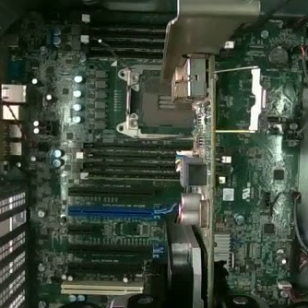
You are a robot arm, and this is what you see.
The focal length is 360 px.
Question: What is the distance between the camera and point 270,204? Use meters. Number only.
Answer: 0.381

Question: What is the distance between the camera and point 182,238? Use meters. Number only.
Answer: 0.139

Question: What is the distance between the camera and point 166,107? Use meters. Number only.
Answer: 0.379

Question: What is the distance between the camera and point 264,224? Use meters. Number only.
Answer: 0.381

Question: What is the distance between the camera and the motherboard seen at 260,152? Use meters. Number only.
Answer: 0.380

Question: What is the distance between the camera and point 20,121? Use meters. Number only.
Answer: 0.363

